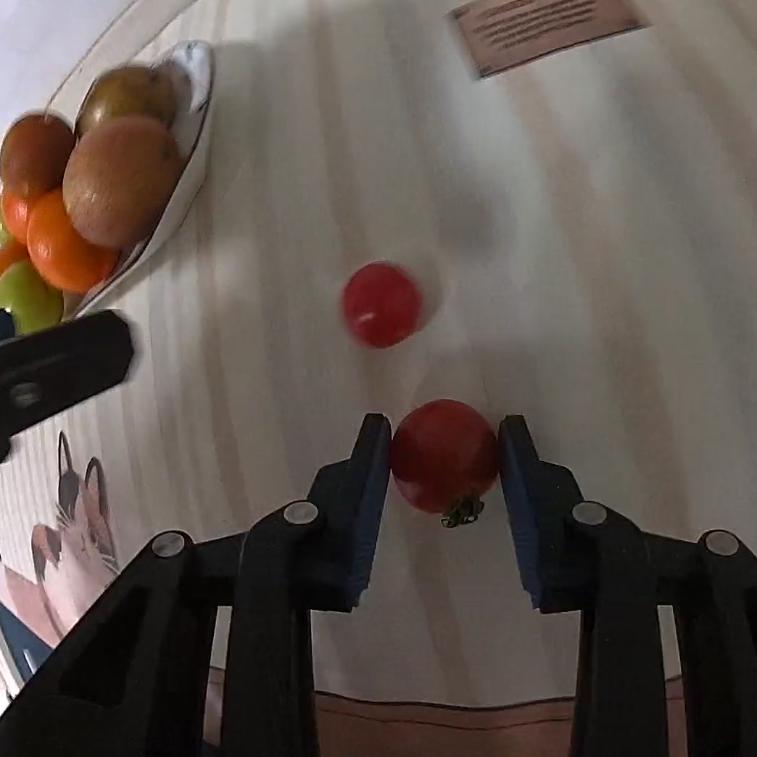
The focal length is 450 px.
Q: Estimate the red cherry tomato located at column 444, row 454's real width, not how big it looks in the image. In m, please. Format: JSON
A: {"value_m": 0.03}
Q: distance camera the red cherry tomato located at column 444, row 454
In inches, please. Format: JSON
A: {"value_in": 4}
